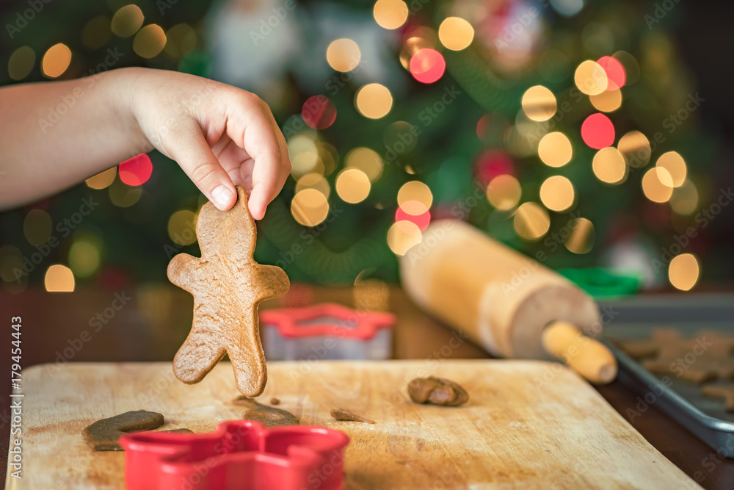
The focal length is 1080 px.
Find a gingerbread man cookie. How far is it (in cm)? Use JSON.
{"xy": [225, 297], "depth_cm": 60.9}
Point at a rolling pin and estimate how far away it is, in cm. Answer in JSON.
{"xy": [504, 299], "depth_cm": 78.0}
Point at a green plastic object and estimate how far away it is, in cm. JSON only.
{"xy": [602, 281], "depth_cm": 101.7}
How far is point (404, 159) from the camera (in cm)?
124.9
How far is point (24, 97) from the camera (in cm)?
75.0
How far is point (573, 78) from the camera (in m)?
1.26
